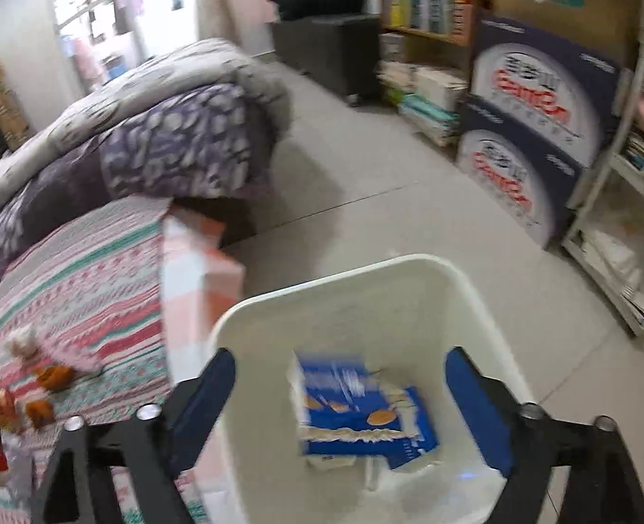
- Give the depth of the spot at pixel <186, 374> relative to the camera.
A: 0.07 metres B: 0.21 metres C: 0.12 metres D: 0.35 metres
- B: 0.21 metres
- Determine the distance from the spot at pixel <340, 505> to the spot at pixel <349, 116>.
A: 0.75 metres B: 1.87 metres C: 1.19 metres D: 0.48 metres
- C: 1.19 metres
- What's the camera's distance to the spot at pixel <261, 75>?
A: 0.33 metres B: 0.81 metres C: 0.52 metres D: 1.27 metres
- C: 0.52 metres
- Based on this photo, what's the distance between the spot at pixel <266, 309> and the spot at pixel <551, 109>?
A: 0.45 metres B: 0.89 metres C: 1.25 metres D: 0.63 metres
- D: 0.63 metres
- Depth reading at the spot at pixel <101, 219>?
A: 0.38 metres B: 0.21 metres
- A: 0.38 metres
